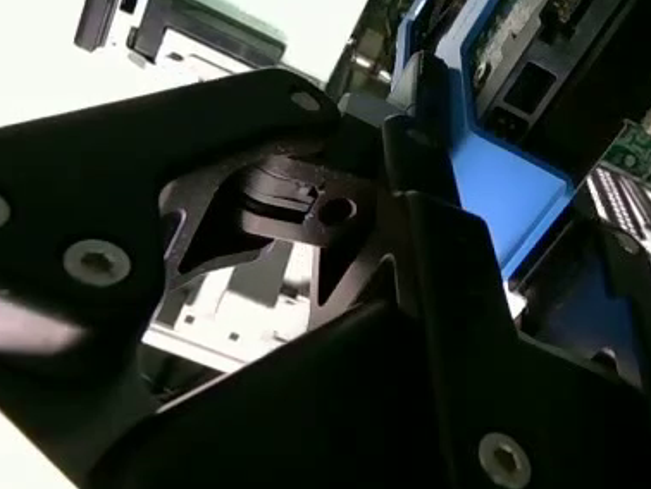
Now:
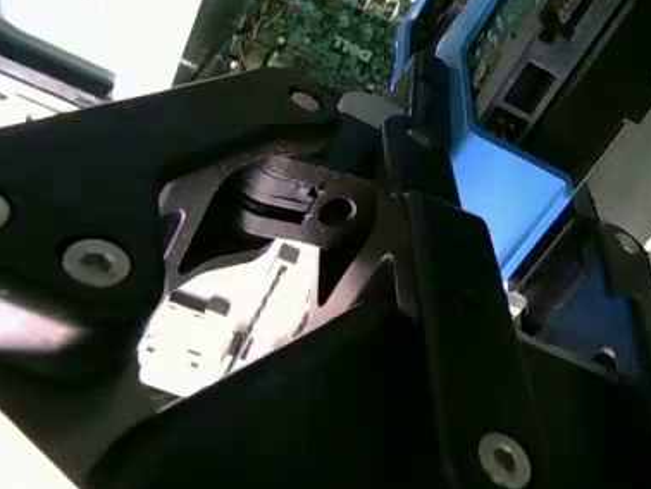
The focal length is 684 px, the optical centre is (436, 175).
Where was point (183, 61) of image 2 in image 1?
[356, 23]
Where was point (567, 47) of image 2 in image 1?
moved
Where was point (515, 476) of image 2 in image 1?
on the gripper
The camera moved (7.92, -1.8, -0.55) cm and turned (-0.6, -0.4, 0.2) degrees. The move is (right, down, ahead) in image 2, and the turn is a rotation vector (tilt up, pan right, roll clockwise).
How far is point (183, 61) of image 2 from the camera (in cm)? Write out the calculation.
Same point in image 1: (356, 23)
Lens distortion: small
Corrected for the turn = (356, 23) rotated by (0.6, 0.4, -0.2) degrees = (360, 16)
Parallax in x = 360 - 183 = 177 px
Pixels from centre = 360 - 436 = -76 px
Depth = (focal length × move right - pixels from centre × move ahead) / parallax = (684 × 7.92 - (-76) × (-0.55)) / 177 = (5417.28 - 41.8) / 177 = 5375.48 / 177 = 30.4 cm
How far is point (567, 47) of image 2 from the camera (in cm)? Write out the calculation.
Same point in image 1: it moved, so can't triangulate
Depth by eye ≈ 12.7 cm
